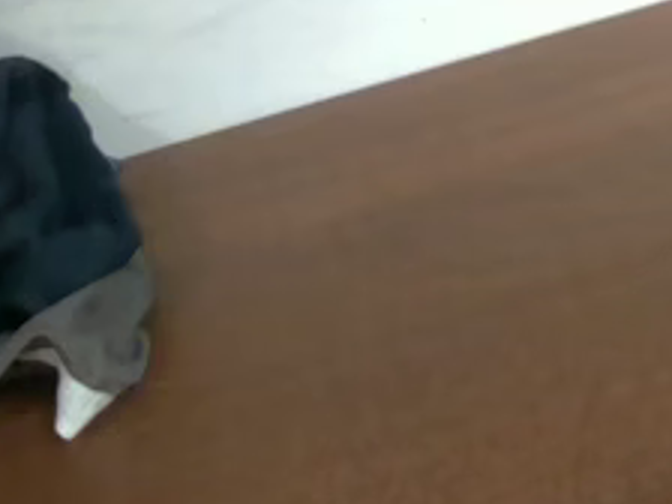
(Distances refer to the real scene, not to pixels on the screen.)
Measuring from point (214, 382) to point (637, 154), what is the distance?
0.235m

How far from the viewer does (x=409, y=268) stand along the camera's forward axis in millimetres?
443

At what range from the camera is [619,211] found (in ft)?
1.456

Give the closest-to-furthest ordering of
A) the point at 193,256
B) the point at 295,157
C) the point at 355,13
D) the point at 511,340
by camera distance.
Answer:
1. the point at 511,340
2. the point at 193,256
3. the point at 295,157
4. the point at 355,13

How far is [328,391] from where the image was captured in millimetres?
385

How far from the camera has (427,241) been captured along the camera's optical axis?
18.03 inches

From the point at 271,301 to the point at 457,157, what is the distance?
0.457 feet

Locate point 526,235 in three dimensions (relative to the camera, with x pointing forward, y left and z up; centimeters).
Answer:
(44.4, -8.6, 0.8)

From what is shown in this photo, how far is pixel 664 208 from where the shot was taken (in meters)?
0.438

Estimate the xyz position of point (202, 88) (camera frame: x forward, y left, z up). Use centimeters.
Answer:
(61.2, 8.5, 10.4)

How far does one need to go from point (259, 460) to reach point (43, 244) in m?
0.129

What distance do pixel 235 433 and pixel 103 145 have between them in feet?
0.982

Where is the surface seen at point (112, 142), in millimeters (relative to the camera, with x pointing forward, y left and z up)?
(619, 143, 70)

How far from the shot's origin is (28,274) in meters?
0.390

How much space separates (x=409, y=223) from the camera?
0.475 meters

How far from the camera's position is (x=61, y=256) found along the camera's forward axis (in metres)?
0.403

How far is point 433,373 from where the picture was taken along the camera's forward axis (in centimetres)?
38.0

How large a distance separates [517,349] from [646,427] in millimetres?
63

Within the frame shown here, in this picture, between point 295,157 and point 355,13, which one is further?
point 355,13

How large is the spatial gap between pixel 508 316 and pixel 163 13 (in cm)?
30.6

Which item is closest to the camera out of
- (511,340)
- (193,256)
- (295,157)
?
(511,340)
